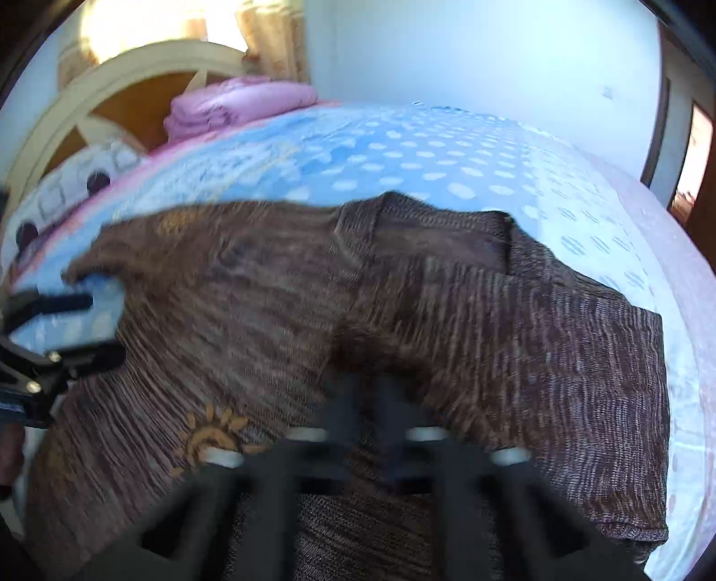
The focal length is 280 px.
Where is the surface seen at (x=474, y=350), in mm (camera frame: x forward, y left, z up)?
(132, -60, -30)

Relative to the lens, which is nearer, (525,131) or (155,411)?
(155,411)

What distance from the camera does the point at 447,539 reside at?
35mm

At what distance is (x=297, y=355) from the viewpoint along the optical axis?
139 mm

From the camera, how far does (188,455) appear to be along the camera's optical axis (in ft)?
0.32

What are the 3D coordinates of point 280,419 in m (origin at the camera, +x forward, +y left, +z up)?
(0.114, 0.036, -0.058)

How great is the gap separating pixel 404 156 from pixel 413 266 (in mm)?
296

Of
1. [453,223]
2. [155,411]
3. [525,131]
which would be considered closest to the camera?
[155,411]

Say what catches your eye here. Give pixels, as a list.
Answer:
- cream headboard (110, 111)
- patterned pillow (79, 178)

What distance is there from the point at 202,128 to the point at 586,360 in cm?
117.8

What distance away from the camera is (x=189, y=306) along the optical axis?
17.5cm

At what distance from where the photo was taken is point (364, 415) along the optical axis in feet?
0.38

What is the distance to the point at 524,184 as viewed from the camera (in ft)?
1.03

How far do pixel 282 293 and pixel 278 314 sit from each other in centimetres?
1.8

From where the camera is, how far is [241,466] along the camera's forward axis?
0.189 feet

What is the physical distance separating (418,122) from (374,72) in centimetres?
162.9

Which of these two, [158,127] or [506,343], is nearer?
[506,343]

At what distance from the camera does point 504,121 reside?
0.86m
